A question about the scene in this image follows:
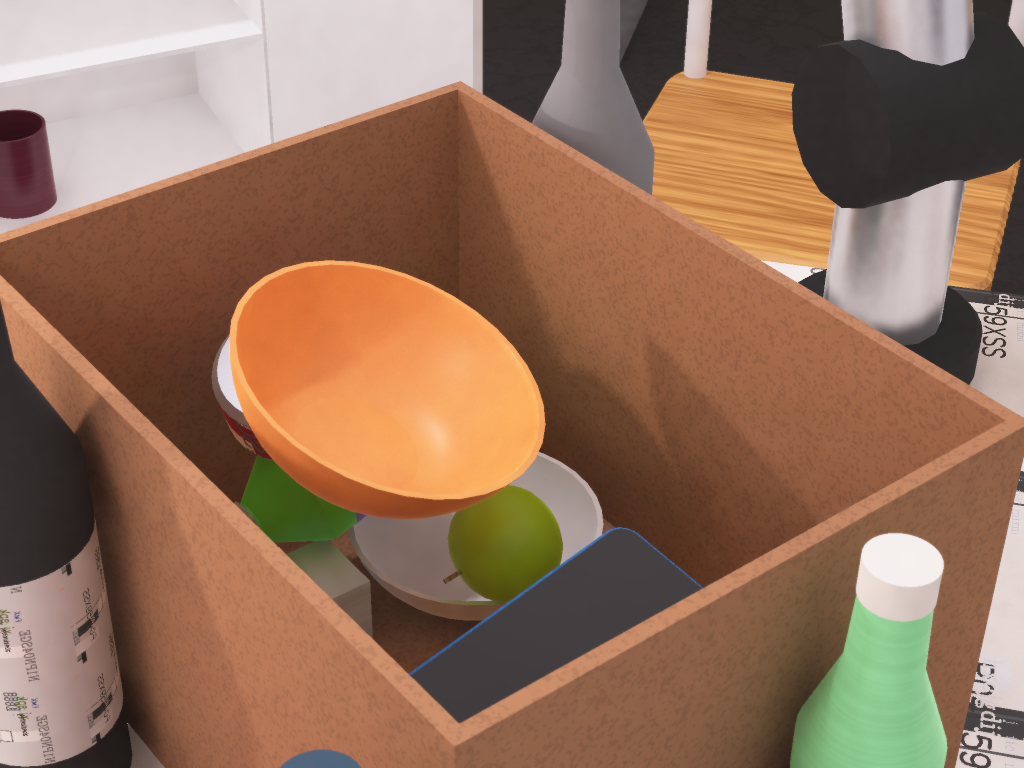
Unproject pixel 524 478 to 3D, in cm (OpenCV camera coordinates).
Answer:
(0.7, 5.4, 103.2)

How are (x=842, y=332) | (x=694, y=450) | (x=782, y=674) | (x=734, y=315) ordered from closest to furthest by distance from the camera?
(x=782, y=674) → (x=842, y=332) → (x=734, y=315) → (x=694, y=450)

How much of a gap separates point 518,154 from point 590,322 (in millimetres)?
99

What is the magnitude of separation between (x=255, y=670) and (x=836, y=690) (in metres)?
0.23

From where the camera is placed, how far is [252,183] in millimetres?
946

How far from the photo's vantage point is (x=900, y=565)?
0.67m

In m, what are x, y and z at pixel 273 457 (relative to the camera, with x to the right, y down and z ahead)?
(-0.106, 0.033, 0.805)

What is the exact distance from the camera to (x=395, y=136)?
992 mm

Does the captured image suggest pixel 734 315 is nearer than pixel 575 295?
Yes

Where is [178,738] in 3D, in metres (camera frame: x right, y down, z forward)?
(-0.157, 0.167, 0.853)

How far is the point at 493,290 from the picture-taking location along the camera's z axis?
1.05m

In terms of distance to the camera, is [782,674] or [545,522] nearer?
[782,674]

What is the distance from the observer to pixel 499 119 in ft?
3.22

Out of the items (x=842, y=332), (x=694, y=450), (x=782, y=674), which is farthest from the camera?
(x=694, y=450)

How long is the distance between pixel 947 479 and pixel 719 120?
1.48 metres

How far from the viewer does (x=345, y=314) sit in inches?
35.18

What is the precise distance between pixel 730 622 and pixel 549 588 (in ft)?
0.40

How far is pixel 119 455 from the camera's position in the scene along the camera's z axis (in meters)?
0.78

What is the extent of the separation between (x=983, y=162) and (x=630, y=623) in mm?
434

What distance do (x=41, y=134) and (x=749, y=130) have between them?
0.82 m

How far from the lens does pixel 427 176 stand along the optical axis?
102.2 cm

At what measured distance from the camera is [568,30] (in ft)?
3.18
